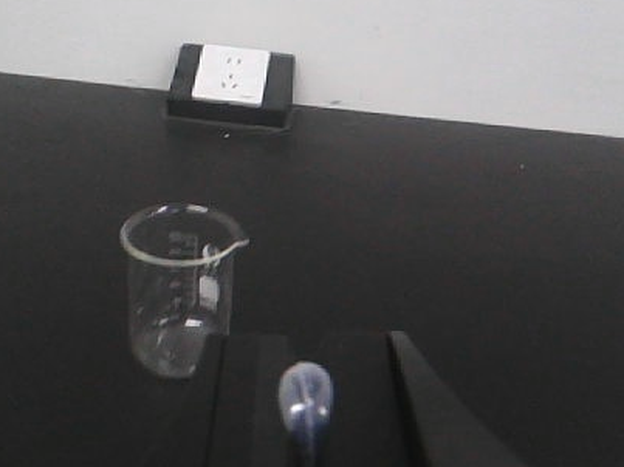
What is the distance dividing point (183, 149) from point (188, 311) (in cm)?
37.8

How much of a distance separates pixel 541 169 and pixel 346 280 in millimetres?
337

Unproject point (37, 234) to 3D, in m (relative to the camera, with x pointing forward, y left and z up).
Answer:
(0.643, 0.230, 0.000)

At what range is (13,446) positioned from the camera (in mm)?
439

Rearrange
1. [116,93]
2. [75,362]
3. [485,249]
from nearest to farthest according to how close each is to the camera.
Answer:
1. [75,362]
2. [485,249]
3. [116,93]

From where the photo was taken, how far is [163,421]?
46.4 centimetres

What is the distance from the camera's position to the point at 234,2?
0.90 meters

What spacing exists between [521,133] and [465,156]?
0.11 metres

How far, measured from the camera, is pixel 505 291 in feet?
2.03

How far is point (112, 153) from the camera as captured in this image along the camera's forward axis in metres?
0.79

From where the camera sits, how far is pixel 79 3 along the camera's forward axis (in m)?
0.92

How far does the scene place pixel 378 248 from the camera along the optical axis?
2.177 feet

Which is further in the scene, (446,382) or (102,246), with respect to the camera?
(102,246)

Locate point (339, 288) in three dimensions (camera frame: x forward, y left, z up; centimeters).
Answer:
(60.4, -2.2, -4.3)

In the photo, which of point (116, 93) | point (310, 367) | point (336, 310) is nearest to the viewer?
point (310, 367)

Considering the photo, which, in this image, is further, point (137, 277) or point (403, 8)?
point (403, 8)

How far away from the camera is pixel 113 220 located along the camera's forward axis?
26.48 inches

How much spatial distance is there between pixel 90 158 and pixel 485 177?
414mm

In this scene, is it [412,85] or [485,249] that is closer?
[485,249]

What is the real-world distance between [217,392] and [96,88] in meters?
0.91

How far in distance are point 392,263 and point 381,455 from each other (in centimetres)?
55.0

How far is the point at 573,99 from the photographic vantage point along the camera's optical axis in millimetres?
919

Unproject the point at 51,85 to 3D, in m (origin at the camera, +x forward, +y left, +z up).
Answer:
(0.950, 0.327, 0.186)
